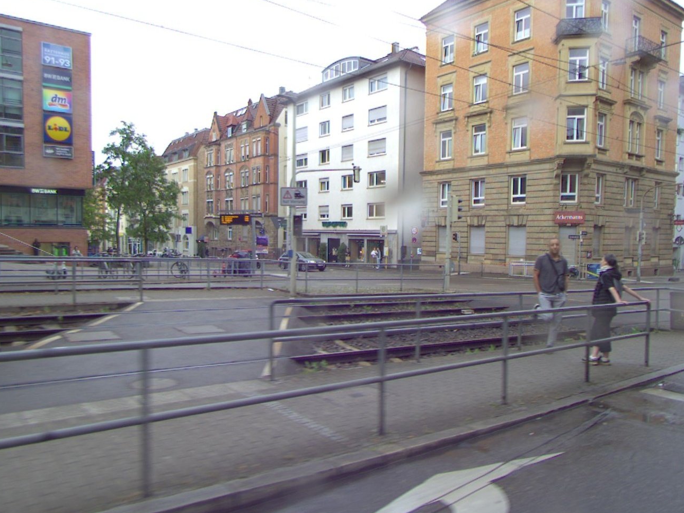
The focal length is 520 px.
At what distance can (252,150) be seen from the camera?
63.6m

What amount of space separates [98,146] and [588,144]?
132 ft

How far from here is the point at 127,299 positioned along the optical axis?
456 inches

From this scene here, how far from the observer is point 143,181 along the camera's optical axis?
48968mm

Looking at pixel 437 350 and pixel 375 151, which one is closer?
pixel 437 350

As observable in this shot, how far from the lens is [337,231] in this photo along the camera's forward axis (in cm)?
5218

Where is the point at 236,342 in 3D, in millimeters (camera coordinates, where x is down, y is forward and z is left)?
(1265, 7852, 1613)

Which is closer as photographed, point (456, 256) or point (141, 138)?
point (456, 256)

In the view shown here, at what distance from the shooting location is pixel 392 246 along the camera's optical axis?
152 ft

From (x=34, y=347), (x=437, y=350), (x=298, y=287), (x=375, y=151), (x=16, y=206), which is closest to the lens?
(x=34, y=347)

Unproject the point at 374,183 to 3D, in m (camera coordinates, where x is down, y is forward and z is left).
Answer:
(-6.41, 48.04, -2.86)

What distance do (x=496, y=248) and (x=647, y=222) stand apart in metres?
12.7

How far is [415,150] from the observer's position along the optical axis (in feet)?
156

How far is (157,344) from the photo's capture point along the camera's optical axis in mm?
7521

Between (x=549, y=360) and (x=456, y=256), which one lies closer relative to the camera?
(x=549, y=360)

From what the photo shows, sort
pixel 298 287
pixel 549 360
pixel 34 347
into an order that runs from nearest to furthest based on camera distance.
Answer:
pixel 34 347, pixel 549 360, pixel 298 287

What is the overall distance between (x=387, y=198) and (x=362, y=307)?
33773mm

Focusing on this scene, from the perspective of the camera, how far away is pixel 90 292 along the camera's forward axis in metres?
12.3

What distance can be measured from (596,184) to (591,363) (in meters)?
32.8

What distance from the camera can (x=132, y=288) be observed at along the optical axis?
13.4 m

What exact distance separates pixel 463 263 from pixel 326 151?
65.4 feet

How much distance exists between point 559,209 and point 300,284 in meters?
24.8

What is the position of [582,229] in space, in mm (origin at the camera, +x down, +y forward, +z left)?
(-1583, 33100, -14616)
